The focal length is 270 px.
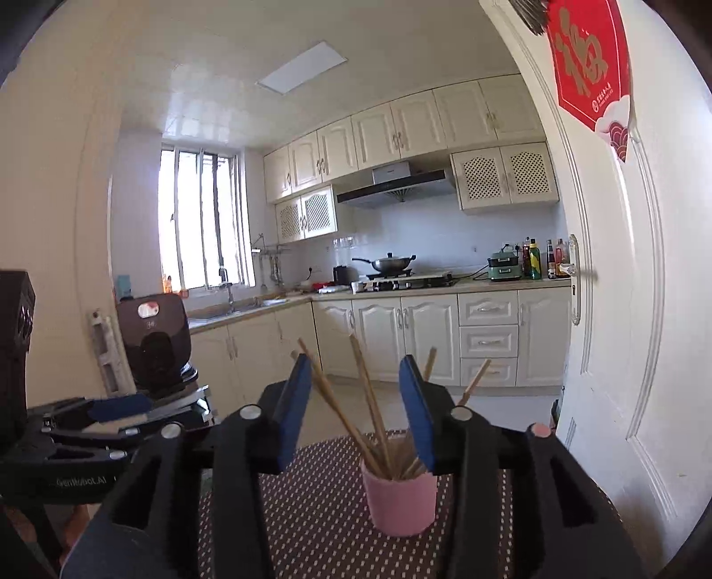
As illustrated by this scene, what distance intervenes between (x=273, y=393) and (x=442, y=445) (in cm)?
6.1

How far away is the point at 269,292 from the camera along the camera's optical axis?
103.41 inches

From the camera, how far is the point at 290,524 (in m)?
0.250

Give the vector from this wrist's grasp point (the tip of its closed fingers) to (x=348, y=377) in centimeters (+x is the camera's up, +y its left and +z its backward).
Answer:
(-66.1, 3.9, -210.6)

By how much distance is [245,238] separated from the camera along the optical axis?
8.014 feet

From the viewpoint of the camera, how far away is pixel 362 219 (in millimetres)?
2523

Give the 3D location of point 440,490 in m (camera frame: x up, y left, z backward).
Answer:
(-0.265, -0.117, -0.288)

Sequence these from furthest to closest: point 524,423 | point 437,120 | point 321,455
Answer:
1. point 437,120
2. point 524,423
3. point 321,455

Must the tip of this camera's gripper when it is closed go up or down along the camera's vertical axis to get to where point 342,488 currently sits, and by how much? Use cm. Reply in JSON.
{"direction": "down", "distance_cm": 24.0}

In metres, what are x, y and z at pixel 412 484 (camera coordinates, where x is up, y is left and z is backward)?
(-0.178, -0.055, -0.207)

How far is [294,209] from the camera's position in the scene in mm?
2609

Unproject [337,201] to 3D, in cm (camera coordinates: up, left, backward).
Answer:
(81.5, 14.3, -235.6)

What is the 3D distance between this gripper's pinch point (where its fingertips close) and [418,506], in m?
0.211

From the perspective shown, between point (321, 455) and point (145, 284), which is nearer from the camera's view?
point (321, 455)

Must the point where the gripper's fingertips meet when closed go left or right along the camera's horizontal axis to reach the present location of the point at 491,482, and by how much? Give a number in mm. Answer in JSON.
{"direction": "right", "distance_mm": 33}

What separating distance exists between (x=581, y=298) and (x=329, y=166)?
7.062 feet

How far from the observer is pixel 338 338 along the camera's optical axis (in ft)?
7.265

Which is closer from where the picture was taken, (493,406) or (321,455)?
(321,455)

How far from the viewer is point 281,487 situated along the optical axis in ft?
1.067

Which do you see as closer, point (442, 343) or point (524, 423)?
point (524, 423)

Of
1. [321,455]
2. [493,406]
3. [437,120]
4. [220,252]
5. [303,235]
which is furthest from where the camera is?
[303,235]

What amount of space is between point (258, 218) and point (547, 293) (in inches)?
99.89

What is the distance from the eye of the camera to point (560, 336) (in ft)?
4.407

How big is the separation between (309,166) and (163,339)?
6.836 ft

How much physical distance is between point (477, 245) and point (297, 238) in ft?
5.485

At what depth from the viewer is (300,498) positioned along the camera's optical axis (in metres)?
0.302

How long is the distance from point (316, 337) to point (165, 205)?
1.726 metres
